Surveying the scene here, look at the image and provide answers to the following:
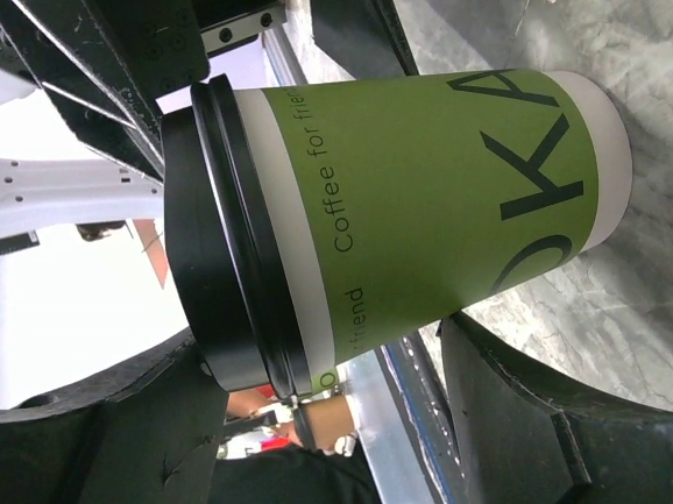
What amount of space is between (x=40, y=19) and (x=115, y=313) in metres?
2.62

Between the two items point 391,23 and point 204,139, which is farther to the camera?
point 391,23

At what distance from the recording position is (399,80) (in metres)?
0.12

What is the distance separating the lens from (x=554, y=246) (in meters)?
0.12

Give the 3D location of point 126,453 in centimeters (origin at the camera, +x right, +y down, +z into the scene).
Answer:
(-3.4, 3.2, 7.4)

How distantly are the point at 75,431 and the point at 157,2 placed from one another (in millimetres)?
157

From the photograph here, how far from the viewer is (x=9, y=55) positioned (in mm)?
252

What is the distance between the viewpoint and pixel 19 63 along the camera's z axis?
259mm

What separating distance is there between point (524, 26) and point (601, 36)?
35mm

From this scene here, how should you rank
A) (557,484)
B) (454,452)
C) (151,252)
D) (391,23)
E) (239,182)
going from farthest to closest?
(151,252) → (454,452) → (391,23) → (239,182) → (557,484)

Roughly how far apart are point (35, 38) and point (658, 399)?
8.88 inches

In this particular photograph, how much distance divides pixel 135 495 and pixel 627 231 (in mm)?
140

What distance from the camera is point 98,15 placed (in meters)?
0.13

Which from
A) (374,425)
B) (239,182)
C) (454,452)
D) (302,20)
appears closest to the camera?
(239,182)

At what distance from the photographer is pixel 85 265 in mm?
2372

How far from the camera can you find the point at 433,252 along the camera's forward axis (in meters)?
0.10

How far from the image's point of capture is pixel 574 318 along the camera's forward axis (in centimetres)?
16.5

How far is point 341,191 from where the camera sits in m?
0.09

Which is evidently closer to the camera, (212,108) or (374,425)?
(212,108)

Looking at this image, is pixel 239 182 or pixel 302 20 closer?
pixel 239 182

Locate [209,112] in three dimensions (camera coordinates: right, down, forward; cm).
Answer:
(-2.6, -2.9, 9.6)

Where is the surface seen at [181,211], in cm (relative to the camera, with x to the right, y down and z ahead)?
(-3.1, -0.8, 9.2)

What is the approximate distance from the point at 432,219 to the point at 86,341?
2729 millimetres
